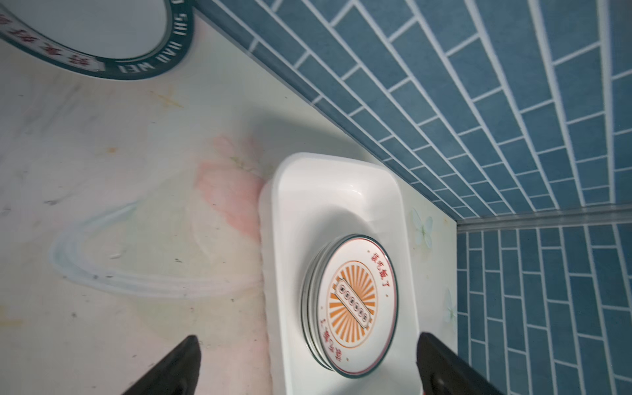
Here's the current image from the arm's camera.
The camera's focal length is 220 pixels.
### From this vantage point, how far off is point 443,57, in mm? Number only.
282

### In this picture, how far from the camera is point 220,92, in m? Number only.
0.276

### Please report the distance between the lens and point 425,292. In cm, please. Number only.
53.0

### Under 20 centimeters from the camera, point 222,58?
no

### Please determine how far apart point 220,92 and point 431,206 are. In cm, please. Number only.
56.1

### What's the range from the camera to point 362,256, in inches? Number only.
13.5

